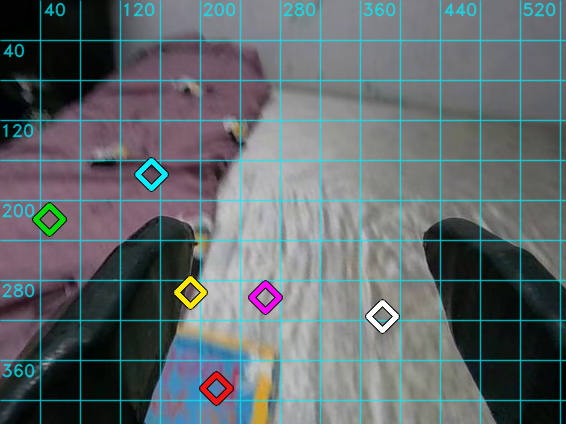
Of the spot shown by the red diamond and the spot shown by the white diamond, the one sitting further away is the spot shown by the white diamond.
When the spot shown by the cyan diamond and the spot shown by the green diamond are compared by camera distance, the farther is the spot shown by the cyan diamond.
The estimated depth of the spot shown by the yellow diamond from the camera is 19.4 inches.
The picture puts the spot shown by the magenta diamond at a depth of 19.9 inches.
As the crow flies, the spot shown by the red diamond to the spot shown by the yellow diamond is 5.7 inches.
